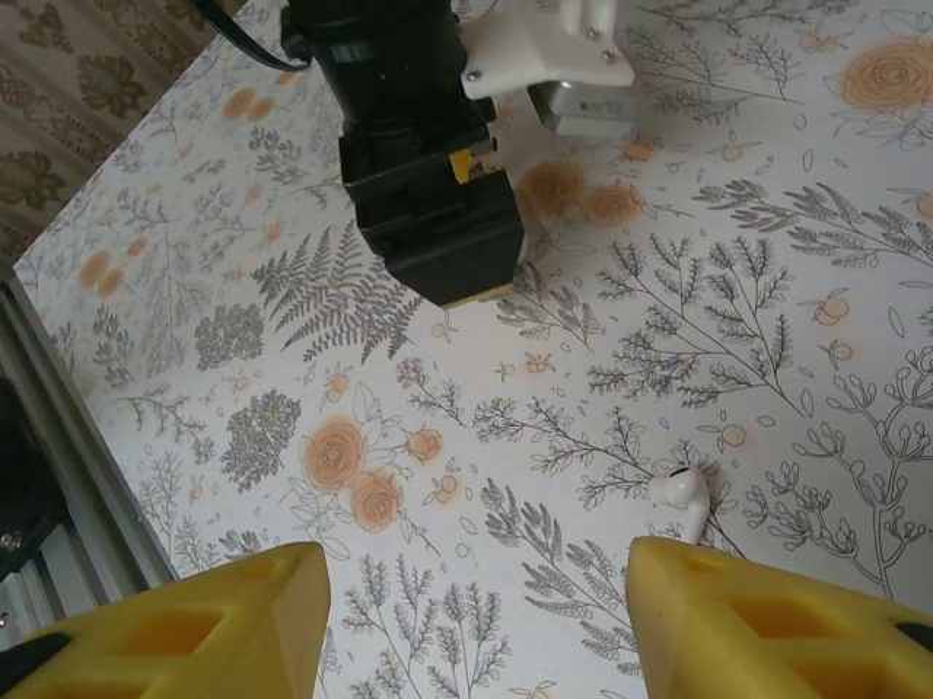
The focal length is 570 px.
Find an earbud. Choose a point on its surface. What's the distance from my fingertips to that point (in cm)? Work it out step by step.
Where the fingertips would meet: at (478, 565), depth ≈ 9.3 cm
Earbud: at (681, 488), depth ≈ 22.0 cm
Forward = object depth - fingertip depth = 22.0 - 9.3 = 12.7 cm
Right of the fingertips ≈ 8.1 cm
Down from the fingertips ≈ 1.9 cm
Total distance = √(forward² + right² + down²) = √(12.7² + 8.1² + 1.9²) = 15.2 cm
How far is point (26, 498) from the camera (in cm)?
40.1
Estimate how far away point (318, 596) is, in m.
0.09
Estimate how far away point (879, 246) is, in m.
0.24
